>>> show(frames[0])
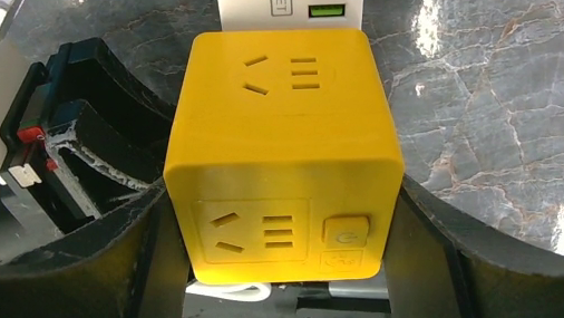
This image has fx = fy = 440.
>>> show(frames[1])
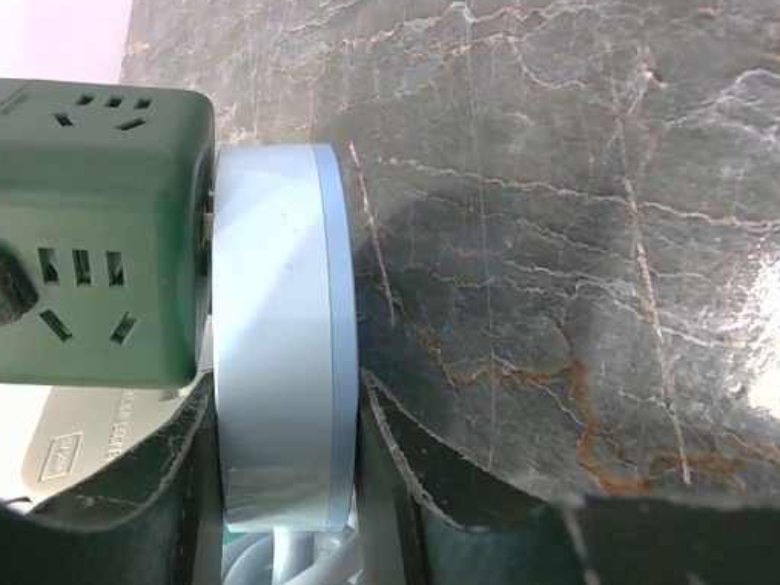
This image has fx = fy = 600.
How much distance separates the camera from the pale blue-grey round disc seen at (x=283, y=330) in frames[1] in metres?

Approximately 0.114 m.

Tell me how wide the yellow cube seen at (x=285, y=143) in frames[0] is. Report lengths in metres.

roughly 0.057 m

